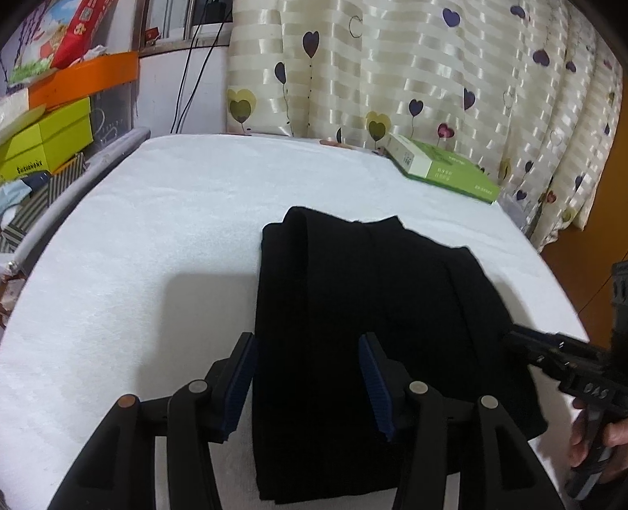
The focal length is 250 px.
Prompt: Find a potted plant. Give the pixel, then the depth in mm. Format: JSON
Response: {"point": null, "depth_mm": null}

Prompt: Point to a green box, then give the depth in mm. Format: JSON
Response: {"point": [446, 171], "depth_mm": 393}

Prompt: In this image, which is closer: the heart-print curtain at [393, 65] or the spot at [187, 315]? Format: JSON
Response: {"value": "spot at [187, 315]"}

Prompt: Do you see a white table anywhere? Format: JSON
Response: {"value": true}

